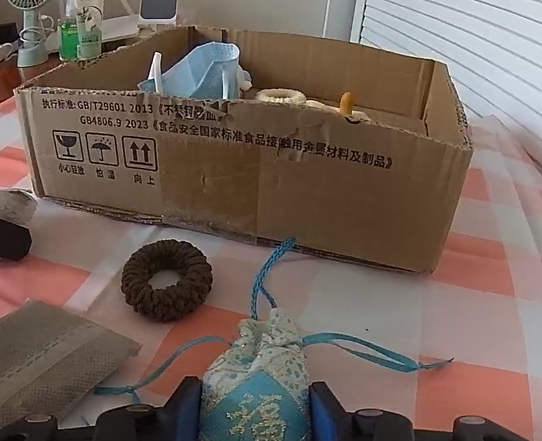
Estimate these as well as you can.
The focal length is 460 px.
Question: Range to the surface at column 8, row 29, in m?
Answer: Depth: 0.799 m.

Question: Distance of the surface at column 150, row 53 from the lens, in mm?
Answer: Estimated at 384 mm.

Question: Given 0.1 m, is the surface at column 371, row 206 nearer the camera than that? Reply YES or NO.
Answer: NO

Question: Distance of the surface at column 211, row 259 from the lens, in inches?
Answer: 9.6 in or so.

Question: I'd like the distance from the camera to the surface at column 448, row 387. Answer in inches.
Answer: 7.1 in from the camera.

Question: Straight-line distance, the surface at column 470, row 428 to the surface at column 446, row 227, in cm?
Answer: Looks like 15.0 cm.

